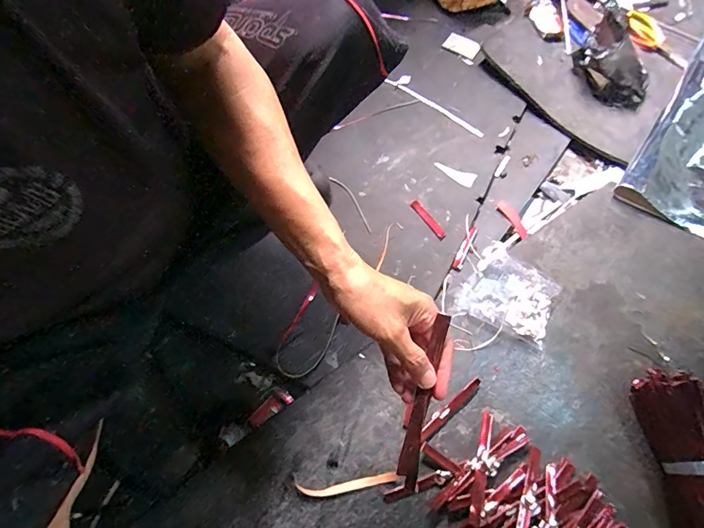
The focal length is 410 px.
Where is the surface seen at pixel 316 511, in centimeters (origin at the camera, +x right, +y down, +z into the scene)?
(-4.5, 31.3, 52.2)

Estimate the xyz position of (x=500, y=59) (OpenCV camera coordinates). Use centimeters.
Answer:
(31.0, -42.7, 86.2)

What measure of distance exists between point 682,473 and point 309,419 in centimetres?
48.6

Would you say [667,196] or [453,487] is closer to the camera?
[453,487]

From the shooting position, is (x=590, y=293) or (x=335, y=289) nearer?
(x=335, y=289)

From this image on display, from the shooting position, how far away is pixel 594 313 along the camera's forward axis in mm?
656

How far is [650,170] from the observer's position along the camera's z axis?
746mm

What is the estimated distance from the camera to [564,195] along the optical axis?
2.517 feet

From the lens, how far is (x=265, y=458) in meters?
0.55

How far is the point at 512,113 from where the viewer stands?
831 millimetres

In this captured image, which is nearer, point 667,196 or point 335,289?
point 335,289

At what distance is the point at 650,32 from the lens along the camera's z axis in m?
1.01

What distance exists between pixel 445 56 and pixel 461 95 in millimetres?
111

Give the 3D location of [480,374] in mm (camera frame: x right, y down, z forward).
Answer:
(188, 161, 602)

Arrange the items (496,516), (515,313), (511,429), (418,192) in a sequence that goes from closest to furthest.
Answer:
(496,516)
(511,429)
(515,313)
(418,192)

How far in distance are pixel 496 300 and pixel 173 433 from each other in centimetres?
51.1

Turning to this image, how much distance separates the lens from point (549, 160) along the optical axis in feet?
2.65

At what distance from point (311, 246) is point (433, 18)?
79.6 centimetres

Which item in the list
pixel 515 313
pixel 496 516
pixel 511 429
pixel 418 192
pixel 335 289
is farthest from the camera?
pixel 418 192

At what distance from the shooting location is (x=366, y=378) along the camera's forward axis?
1.943 feet

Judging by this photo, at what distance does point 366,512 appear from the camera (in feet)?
1.74

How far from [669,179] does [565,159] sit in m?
0.17

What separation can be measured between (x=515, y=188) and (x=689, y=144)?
35.8 cm
